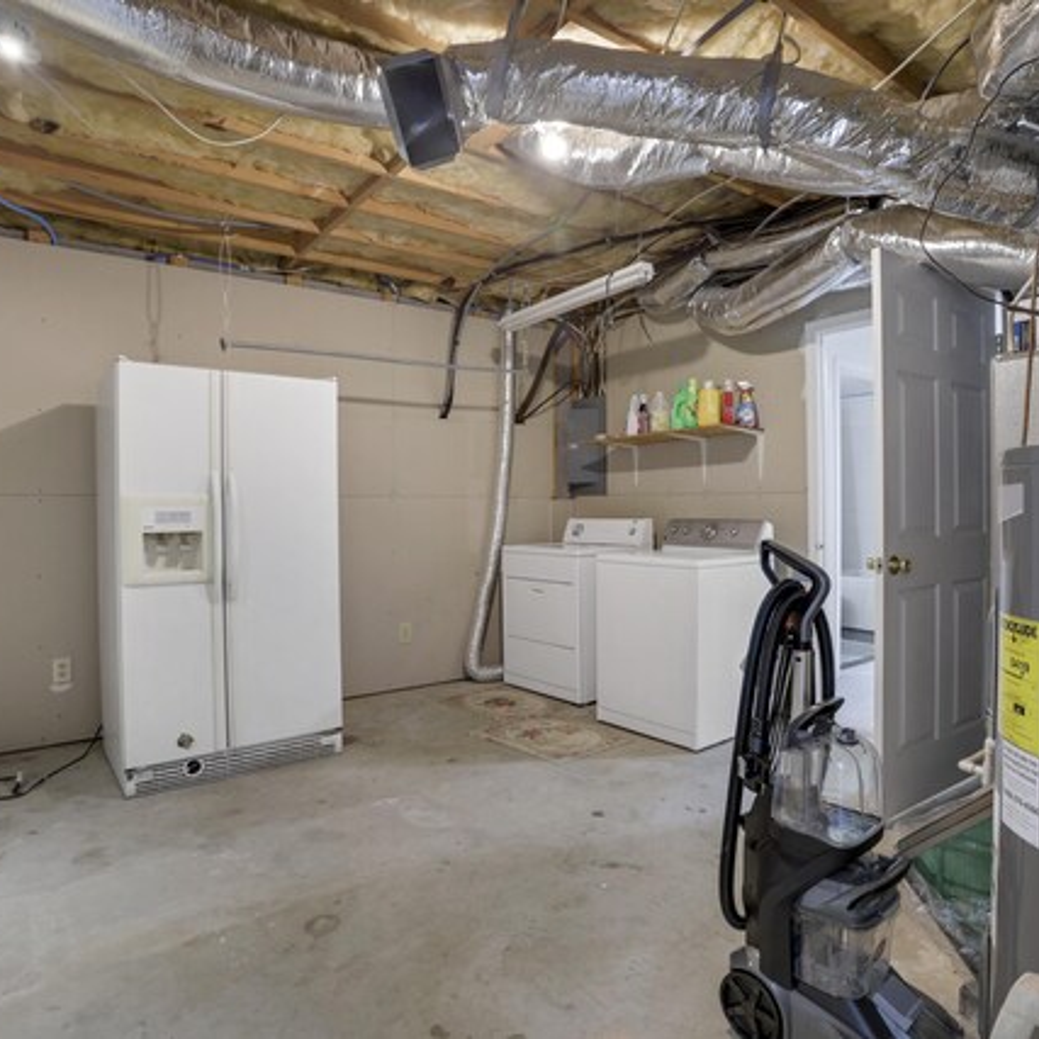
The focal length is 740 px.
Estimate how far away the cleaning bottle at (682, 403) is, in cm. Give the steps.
Endpoints: (687, 379), (684, 429)
Physical span ≈ 28.7 cm
Span in the image = sqrt((687 - 684)^2 + (429 - 379)^2) = 50 px
Distance = focal length * physical span / span in the image = 740 * 28.7 / 50 = 424.8 cm
